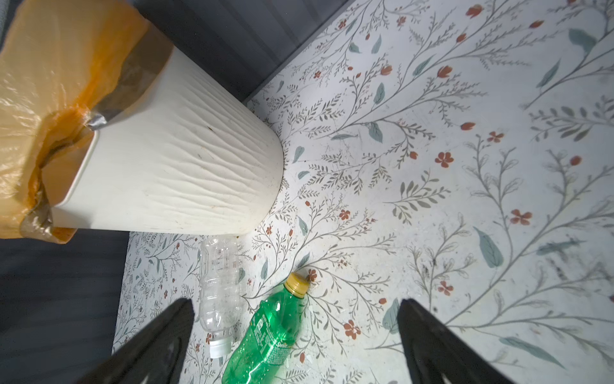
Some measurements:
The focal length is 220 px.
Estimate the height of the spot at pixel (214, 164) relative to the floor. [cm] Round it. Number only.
13
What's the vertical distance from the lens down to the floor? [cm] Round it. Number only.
27
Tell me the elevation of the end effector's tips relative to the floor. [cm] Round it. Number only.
18
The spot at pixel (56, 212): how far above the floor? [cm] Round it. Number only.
24
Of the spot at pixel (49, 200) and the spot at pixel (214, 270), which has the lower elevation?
spot at pixel (214, 270)
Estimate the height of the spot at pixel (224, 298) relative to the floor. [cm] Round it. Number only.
4
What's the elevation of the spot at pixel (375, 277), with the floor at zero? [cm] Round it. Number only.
0
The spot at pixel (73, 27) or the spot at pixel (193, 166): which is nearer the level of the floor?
spot at pixel (193, 166)
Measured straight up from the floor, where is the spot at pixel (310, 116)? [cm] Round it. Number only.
0
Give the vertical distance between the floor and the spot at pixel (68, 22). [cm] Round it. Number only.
28
